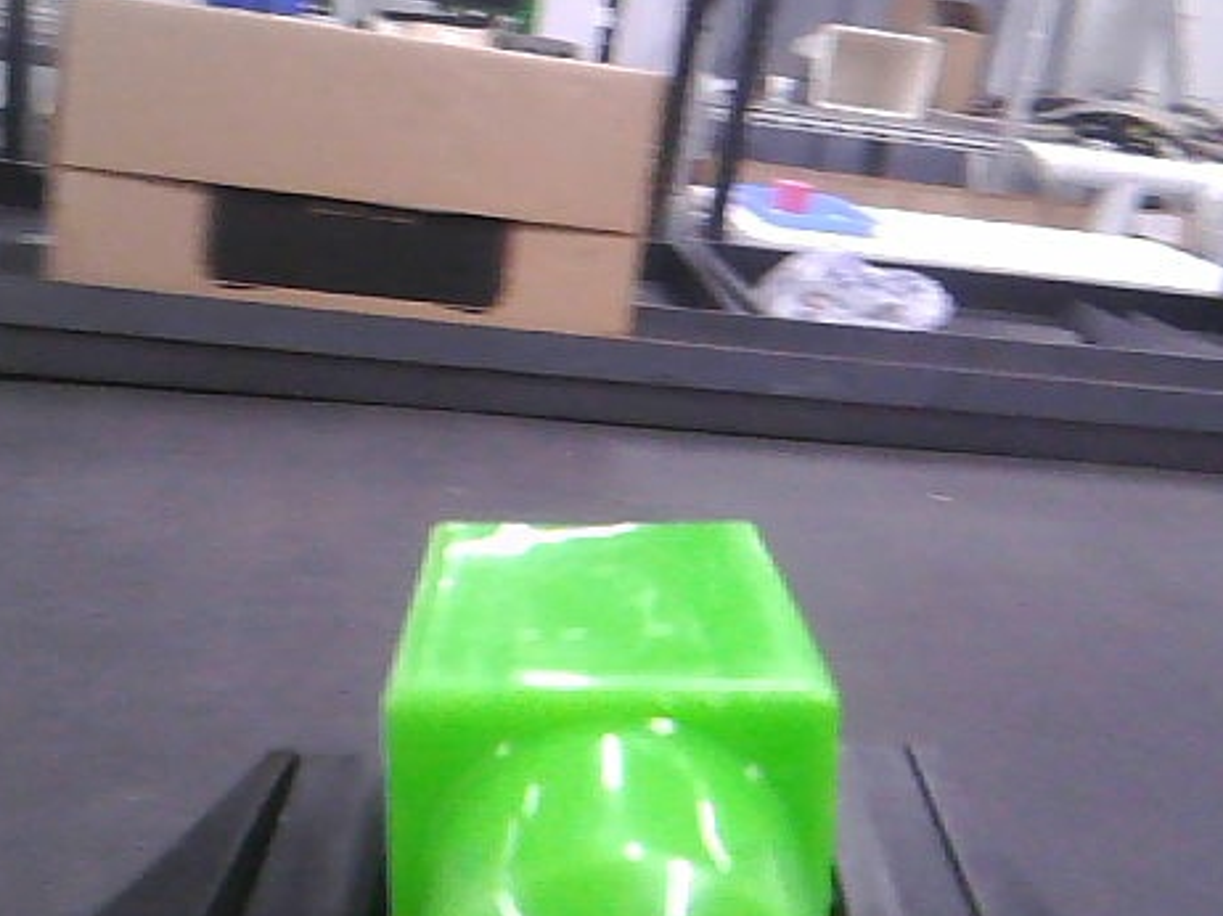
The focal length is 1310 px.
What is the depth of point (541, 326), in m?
1.054
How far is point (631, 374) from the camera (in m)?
1.055
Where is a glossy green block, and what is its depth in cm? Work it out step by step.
Pixel: (612, 700)
Edge pixels: (389, 844), (831, 837)
Span in pixels = √((831 − 389)² + (844 − 837)²) = 442 px
Actual span ≈ 3.3 cm
Distance = focal length × actual span / span in pixels = 1310 × 3.3 / 442 = 9.8 cm
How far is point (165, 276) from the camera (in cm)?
99.4
